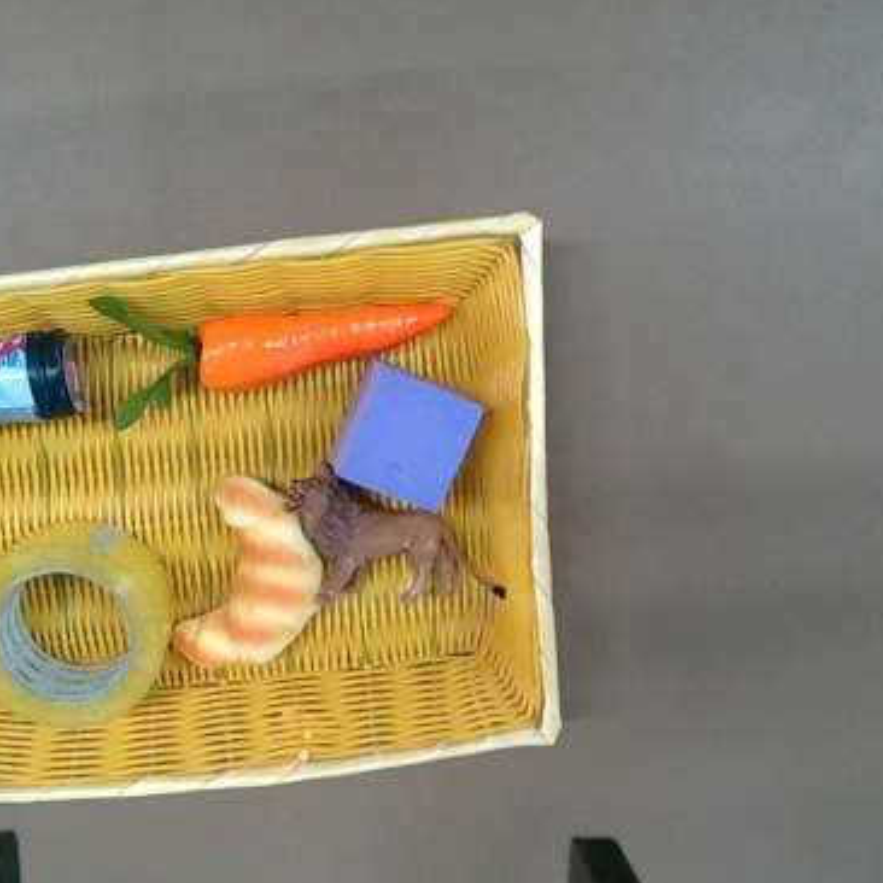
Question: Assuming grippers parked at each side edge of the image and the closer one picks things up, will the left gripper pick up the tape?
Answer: yes

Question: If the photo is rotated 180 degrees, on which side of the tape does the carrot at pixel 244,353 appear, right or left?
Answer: left

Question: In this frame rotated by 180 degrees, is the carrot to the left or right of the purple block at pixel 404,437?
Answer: right

